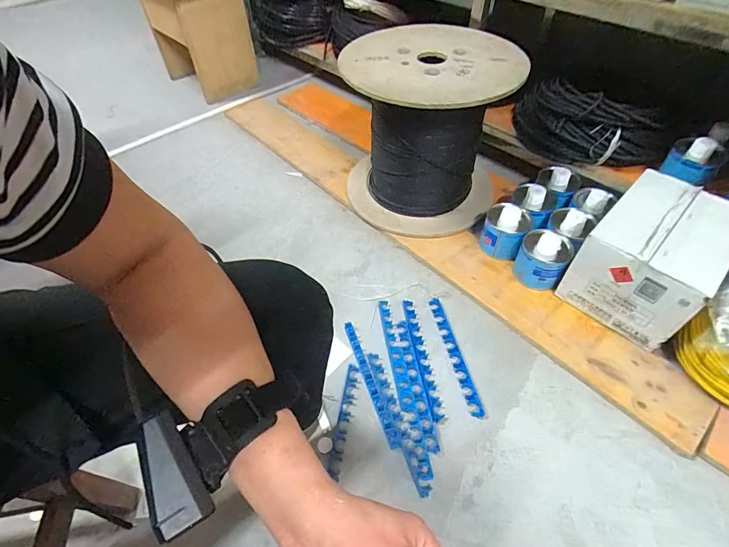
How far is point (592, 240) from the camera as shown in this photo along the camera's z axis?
0.70 metres

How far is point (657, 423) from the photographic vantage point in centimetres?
67.3

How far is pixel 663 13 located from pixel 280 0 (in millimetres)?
1199

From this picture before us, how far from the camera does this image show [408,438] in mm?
665

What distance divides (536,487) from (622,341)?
1.084 feet

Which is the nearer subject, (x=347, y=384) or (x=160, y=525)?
(x=160, y=525)

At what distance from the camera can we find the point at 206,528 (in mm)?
583

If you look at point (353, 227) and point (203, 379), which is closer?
point (203, 379)

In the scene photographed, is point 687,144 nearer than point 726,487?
No

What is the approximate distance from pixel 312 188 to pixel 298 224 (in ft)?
0.45

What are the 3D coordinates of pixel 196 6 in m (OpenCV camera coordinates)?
(-0.545, -0.868, 1.286)

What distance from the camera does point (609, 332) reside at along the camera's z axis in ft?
2.53

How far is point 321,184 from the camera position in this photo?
110.4 cm

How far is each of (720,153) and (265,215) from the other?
41.56 inches

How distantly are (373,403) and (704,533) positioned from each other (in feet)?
1.70

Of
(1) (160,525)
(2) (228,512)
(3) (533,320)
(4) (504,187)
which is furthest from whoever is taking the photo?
(4) (504,187)

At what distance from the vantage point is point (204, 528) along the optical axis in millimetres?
582

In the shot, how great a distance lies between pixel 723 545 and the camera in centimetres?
56.9

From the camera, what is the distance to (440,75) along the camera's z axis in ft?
2.59

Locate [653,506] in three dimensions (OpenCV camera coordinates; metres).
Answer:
(0.438, 0.353, 0.597)

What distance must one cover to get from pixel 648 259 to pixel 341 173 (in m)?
0.75

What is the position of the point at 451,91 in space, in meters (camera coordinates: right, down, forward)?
(0.160, -0.334, 0.725)

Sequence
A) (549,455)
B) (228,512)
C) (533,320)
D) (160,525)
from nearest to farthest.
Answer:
(160,525)
(228,512)
(549,455)
(533,320)
